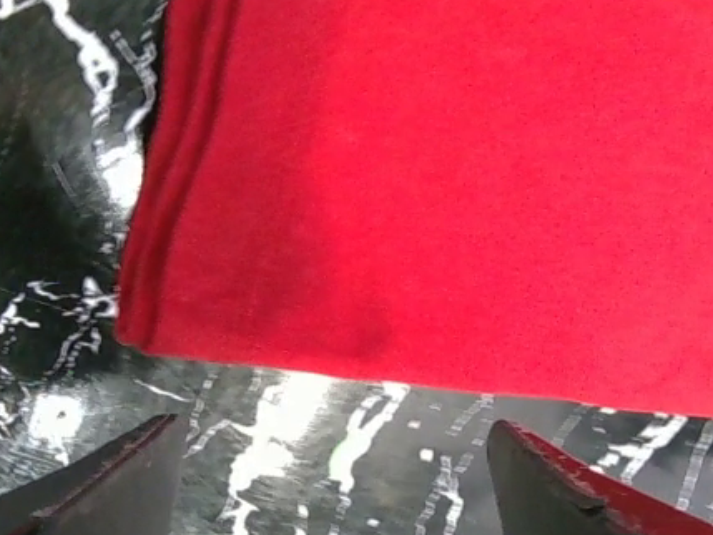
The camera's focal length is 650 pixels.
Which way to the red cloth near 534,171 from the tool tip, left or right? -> Right, no doubt.
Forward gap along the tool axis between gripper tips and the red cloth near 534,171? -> That'd be 0.082 meters.
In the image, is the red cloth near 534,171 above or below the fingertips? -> The red cloth near 534,171 appears above the fingertips in the image.
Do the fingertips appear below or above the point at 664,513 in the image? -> In the image, the fingertips are above the point at 664,513.
